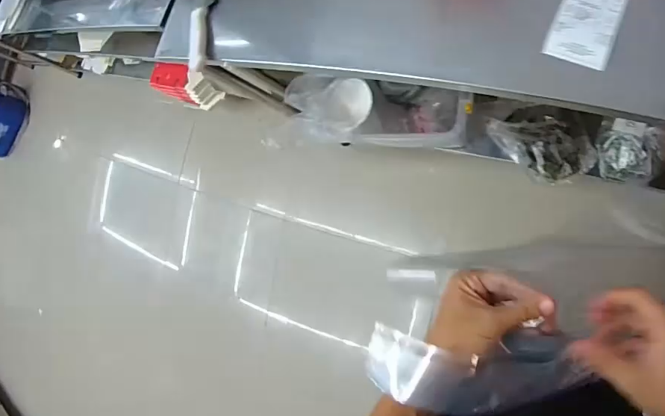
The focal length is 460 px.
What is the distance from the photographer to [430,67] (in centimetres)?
105.9

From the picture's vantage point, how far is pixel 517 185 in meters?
1.163

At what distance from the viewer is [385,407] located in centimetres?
38.6

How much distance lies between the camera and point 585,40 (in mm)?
464

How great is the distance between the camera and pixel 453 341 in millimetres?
370

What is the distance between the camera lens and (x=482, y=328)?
357mm

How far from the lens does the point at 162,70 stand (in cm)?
165.1
